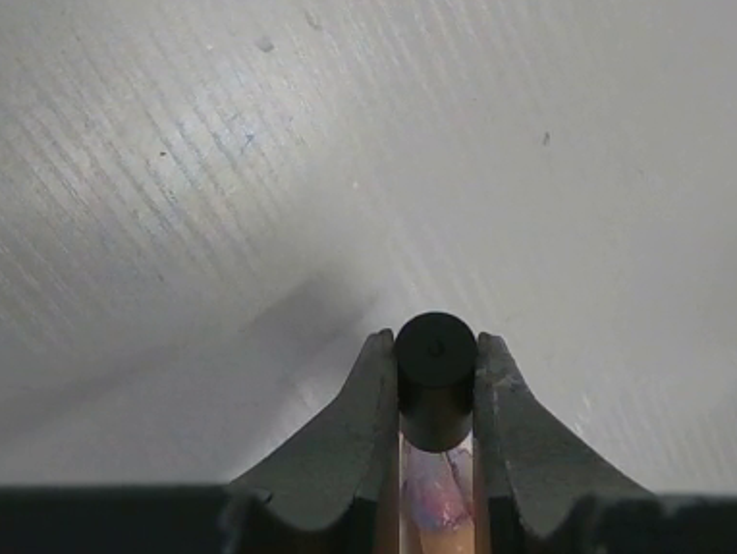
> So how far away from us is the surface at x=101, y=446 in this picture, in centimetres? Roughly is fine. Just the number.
15
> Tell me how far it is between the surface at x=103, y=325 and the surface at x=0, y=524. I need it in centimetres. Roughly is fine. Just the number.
12
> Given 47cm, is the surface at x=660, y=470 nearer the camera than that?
Yes
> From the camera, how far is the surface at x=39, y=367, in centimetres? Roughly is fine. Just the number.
14
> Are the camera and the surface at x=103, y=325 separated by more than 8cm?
Yes
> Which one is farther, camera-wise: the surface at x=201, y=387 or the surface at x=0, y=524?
surface at x=201, y=387
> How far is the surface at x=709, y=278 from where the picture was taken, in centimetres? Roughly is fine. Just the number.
22
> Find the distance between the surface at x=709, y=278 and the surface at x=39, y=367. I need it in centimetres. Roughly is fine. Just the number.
18
